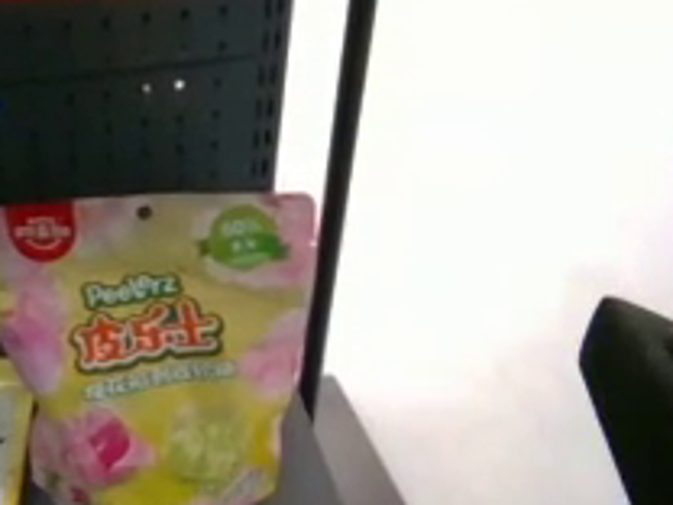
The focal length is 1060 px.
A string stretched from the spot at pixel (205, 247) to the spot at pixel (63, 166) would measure 0.8 ft.
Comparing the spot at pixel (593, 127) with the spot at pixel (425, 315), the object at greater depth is the spot at pixel (593, 127).
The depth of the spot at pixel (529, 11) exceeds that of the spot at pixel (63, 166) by 4.2 ft.
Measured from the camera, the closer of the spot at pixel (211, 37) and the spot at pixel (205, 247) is the spot at pixel (205, 247).
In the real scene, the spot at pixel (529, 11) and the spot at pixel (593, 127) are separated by 1.0 ft, point to point.
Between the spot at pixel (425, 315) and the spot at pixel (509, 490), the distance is 0.9 ft.
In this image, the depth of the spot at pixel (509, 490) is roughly 4.2 ft.
